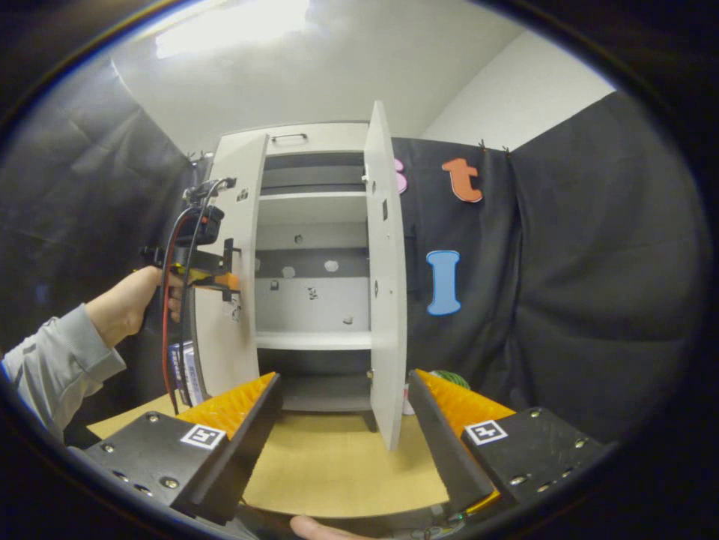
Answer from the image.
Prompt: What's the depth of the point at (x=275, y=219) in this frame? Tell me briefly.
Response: The camera is 875 mm from the point at (x=275, y=219).

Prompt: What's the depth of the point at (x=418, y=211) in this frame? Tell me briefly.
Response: The camera is 1058 mm from the point at (x=418, y=211).

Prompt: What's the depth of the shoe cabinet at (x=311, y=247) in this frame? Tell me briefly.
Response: The camera is 957 mm from the shoe cabinet at (x=311, y=247).

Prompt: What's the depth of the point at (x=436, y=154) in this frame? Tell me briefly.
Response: The camera is 1102 mm from the point at (x=436, y=154).

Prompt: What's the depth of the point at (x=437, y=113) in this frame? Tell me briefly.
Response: The camera is 1876 mm from the point at (x=437, y=113).

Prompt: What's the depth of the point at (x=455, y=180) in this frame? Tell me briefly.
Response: The camera is 1075 mm from the point at (x=455, y=180).

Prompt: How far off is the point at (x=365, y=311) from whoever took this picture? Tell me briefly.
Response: About 949 mm.

